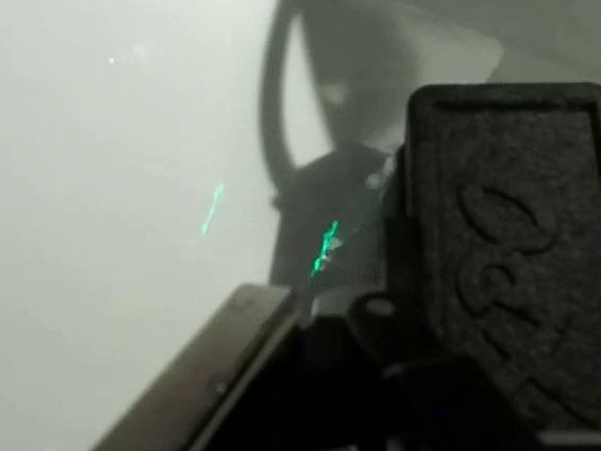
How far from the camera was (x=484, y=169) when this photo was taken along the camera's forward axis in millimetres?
161

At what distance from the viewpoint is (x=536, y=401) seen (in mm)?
136

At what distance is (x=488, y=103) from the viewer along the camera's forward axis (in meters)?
0.165

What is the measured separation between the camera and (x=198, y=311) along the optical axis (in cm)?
21.3

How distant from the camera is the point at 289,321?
11.9 cm

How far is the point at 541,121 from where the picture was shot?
0.164m

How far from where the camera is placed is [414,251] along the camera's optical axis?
0.143 m

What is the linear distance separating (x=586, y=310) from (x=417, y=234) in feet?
0.116

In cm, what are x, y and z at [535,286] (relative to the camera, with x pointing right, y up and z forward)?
(4.6, -1.2, 14.6)

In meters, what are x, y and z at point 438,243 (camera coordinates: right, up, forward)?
(0.028, -0.004, 0.154)

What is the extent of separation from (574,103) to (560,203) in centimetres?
2.5

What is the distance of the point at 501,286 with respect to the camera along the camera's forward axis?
0.148 m

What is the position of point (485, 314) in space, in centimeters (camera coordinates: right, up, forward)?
(3.5, -1.7, 14.4)

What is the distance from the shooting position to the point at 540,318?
142 millimetres
